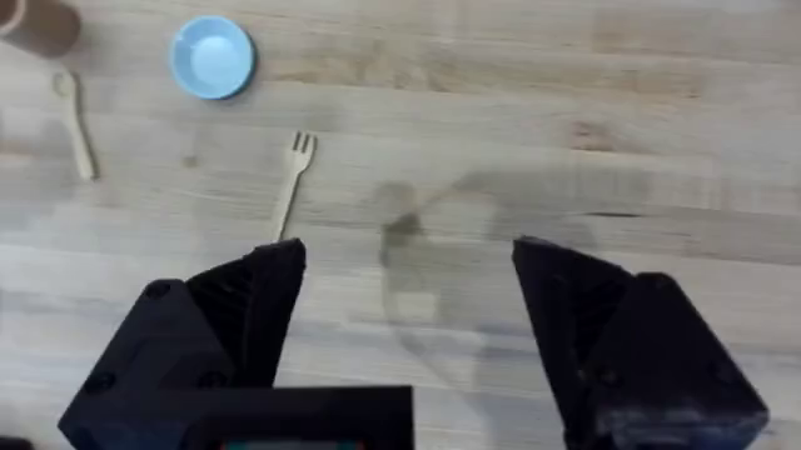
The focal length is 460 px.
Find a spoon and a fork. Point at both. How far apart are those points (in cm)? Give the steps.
Spoon: pixel (73, 119), depth ~ 44.9 cm
Fork: pixel (290, 181), depth ~ 44.0 cm
Gap in the image plane ~ 22.5 cm
Depth gap = 44.9 - 44.0 = 0.9 cm
Distance = sqrt(gap in the image plane**2 + depth gap**2) = sqrt(22.5**2 + 0.9**2) = 22.5 cm
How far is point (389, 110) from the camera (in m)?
0.434
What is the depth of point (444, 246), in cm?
43.3
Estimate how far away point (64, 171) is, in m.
0.454
